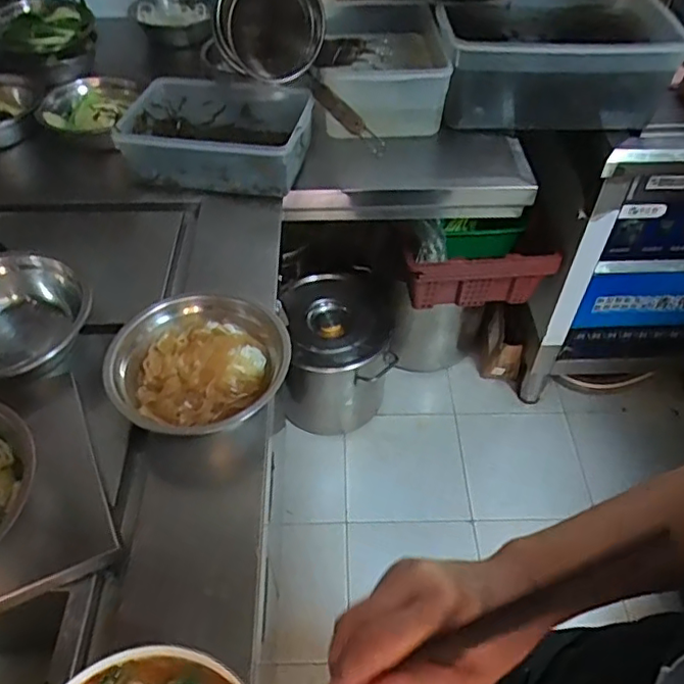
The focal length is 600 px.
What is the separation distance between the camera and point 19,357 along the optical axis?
27.85 inches

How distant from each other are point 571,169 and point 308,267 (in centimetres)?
66.4

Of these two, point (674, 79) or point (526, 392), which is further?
point (526, 392)

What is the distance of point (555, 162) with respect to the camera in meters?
1.05

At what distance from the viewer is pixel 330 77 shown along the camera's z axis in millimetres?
885

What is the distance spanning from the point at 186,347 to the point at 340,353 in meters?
0.68

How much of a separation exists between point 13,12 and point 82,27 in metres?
0.11

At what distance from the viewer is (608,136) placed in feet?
3.52

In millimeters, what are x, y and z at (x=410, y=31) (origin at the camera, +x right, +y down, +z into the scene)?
(123, -553, 1061)

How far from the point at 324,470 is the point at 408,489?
8.70 inches

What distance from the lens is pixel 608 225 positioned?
117.4 cm

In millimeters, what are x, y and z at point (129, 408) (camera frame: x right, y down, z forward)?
(-216, 68, 604)

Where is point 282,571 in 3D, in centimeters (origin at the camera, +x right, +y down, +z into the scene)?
(-12.9, 49.5, 128.9)

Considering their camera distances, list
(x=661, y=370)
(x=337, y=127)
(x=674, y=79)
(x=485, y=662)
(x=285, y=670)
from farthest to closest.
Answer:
1. (x=661, y=370)
2. (x=285, y=670)
3. (x=674, y=79)
4. (x=337, y=127)
5. (x=485, y=662)

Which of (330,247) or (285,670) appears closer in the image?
(285,670)

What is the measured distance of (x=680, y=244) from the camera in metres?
1.25

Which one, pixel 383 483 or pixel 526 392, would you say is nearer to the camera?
pixel 383 483

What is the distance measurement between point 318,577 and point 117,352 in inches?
34.24

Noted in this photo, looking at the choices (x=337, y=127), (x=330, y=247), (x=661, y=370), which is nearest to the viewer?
(x=337, y=127)

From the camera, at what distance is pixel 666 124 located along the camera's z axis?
1.08 m

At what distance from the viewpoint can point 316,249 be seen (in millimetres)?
1437

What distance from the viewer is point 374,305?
145.9 centimetres

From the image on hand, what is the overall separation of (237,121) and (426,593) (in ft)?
2.91
